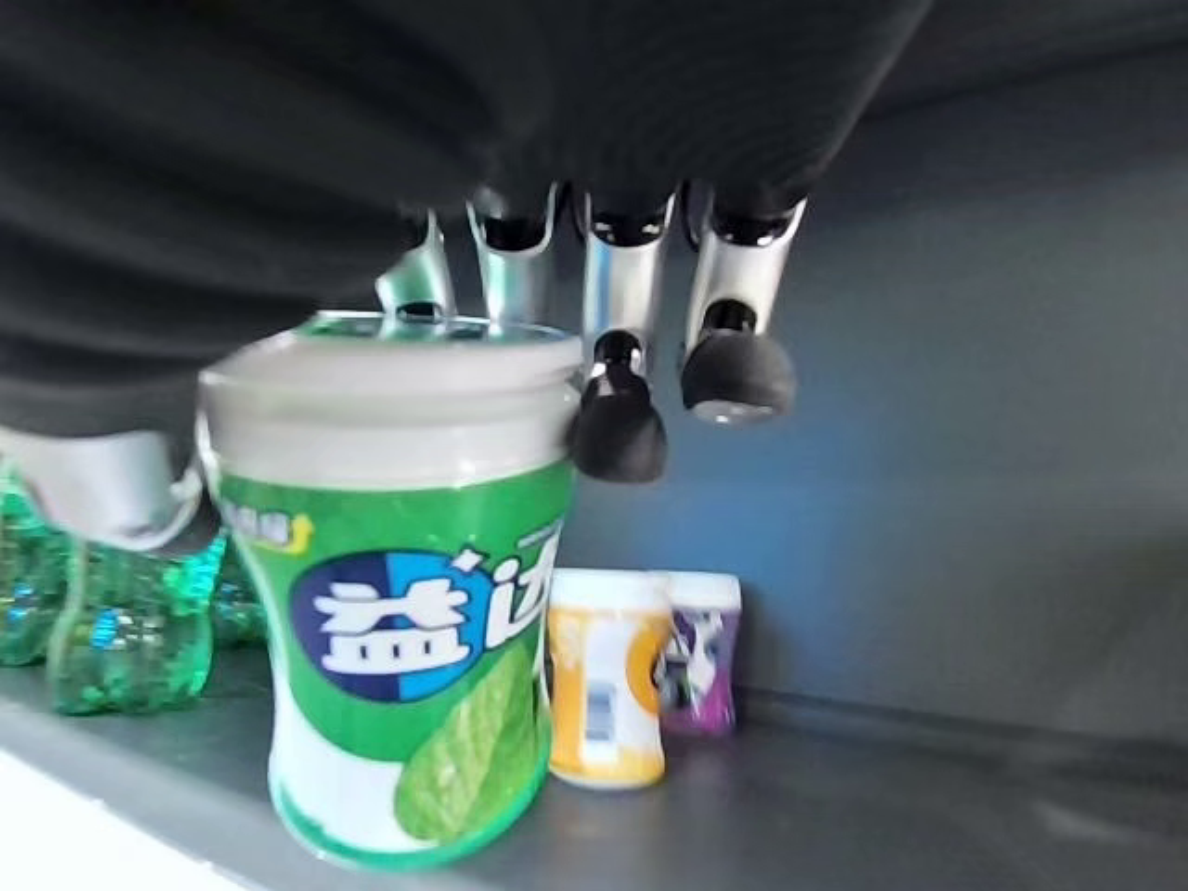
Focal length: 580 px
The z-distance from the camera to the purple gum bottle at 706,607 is 33.6 cm.
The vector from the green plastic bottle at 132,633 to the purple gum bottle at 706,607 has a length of 31.4 cm.
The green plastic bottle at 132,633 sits 31.6 cm from the camera.
